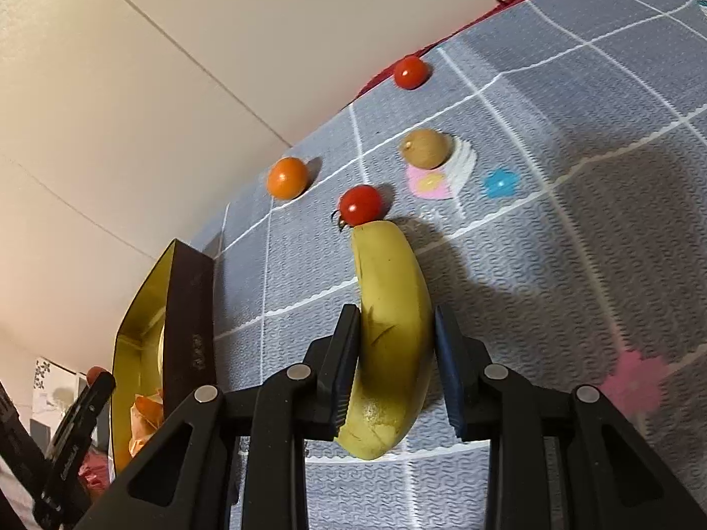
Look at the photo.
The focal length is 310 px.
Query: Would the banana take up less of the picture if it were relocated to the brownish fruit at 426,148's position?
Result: yes
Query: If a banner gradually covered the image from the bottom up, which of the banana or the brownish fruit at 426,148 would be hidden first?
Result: the banana
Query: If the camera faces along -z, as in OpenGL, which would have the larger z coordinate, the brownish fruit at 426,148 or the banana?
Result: the banana
